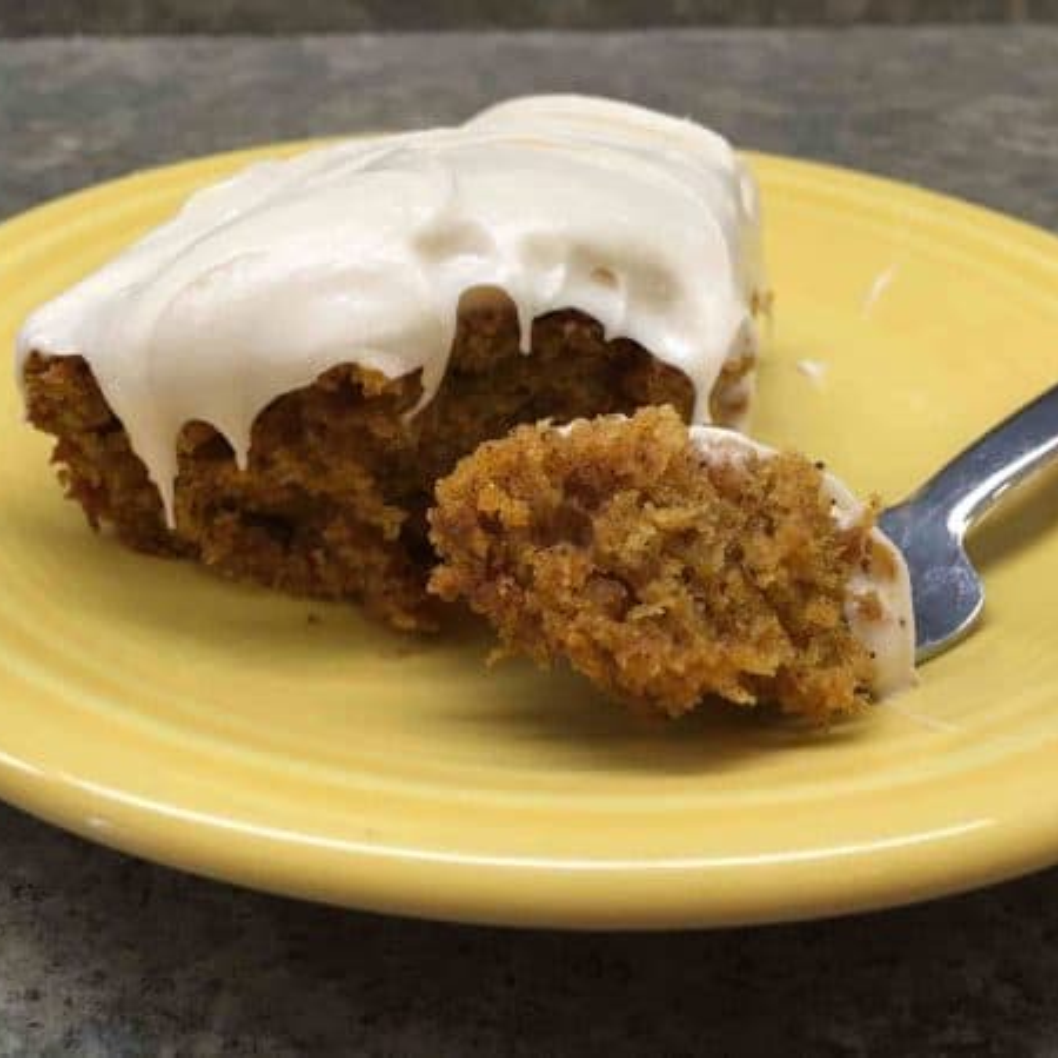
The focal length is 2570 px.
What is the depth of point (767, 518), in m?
0.271
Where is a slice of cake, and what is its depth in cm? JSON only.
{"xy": [391, 337], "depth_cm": 29.1}
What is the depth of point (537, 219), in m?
0.303
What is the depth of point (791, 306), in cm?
37.7
